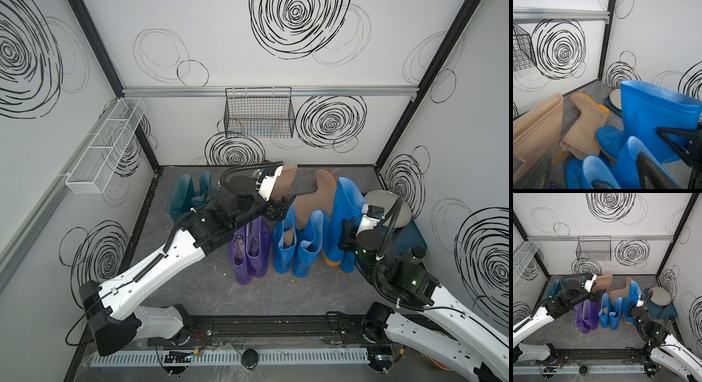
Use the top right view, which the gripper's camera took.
Q1. How far in front of the tool tip does the standing tan boot at <529, 130> sit along the approach axis, ignoring sideways offset in centimeters?
A1. Roughly 10.9 cm ahead of the tips.

Q2. What lateral correction lines the TCP up with the standing tan boot at <529, 130> in centimeters?
A2. My estimate is 14.1 cm to the left.

